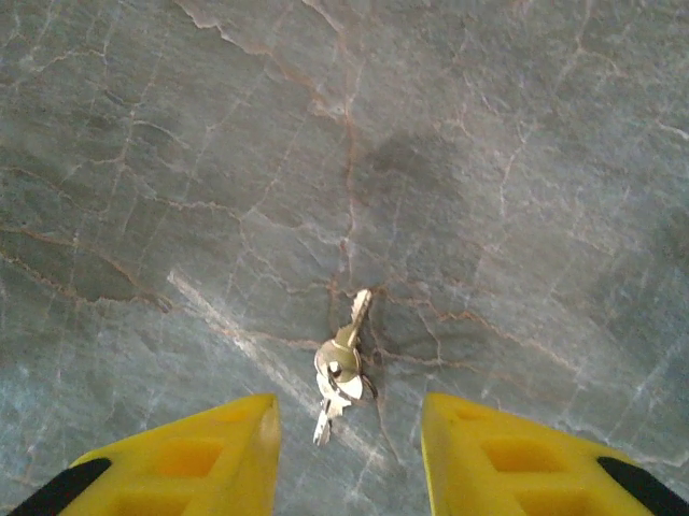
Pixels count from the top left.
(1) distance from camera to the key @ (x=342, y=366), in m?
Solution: 0.127 m
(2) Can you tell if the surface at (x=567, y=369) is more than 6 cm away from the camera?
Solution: yes
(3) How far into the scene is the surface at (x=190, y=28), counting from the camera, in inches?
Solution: 4.6 in
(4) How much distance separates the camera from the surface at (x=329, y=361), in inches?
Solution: 5.0 in
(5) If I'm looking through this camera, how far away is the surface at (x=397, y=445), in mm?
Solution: 131 mm
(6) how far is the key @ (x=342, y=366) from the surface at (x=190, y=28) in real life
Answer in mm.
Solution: 106 mm
